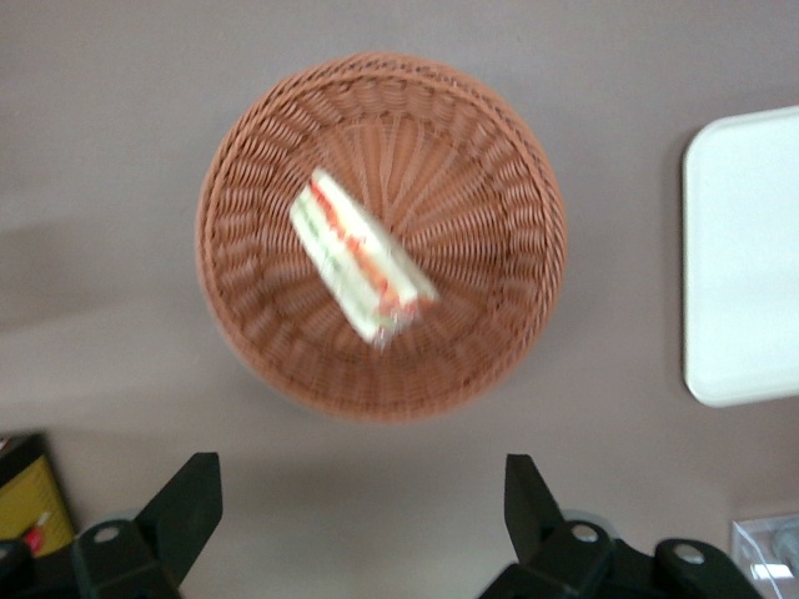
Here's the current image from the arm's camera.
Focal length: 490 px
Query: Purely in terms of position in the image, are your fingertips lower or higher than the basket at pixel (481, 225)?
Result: lower
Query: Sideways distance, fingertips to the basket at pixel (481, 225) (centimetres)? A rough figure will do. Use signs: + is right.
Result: 8
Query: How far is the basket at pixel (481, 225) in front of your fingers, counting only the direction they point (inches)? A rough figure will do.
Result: 11
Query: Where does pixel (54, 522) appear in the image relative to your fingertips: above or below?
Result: below
